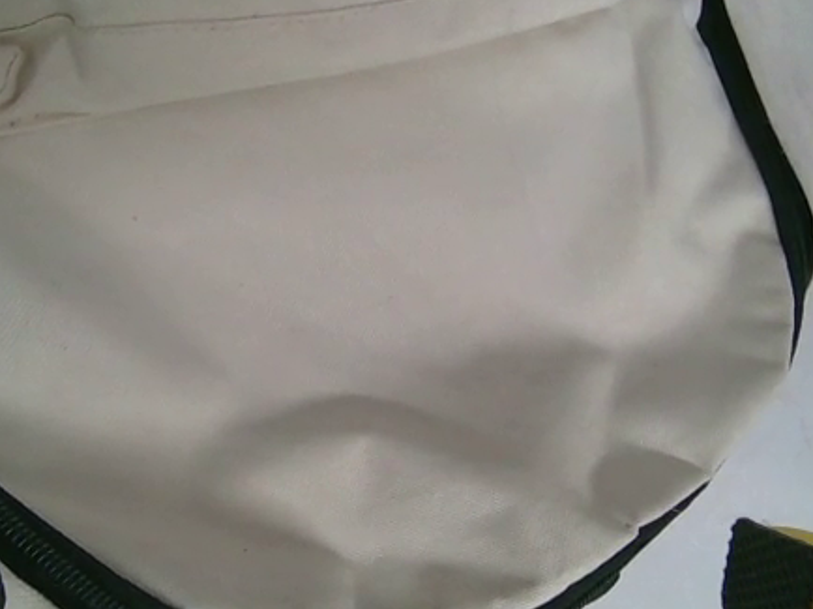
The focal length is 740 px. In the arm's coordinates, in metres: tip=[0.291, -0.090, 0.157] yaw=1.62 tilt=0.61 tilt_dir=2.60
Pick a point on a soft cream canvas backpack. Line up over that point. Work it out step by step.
Soft cream canvas backpack: at (345, 313)
Where the gripper would land: (206, 444)
Offset right in the image ≈ 0.040 m
Offset up in the image ≈ 0.034 m
Image right, in the arm's axes = (cos(yaw), sin(yaw)) = (cos(1.62), sin(1.62)) = (-0.049, 0.999)
Image up, in the arm's axes = (-sin(yaw), cos(yaw)) = (-0.999, -0.049)
Move = offset right * image right + offset up * image up = 0.040 * (-0.049, 0.999) + 0.034 * (-0.999, -0.049) = (-0.036, 0.038) m
New position = tip + move = (0.291, -0.090) + (-0.036, 0.038) = (0.255, -0.052) m
Distance to move = sqrt((-0.036)^2 + 0.038^2) = 0.052 m
Lined up before the move (within 0.02 m)? 0.052 >= 0.02, so no
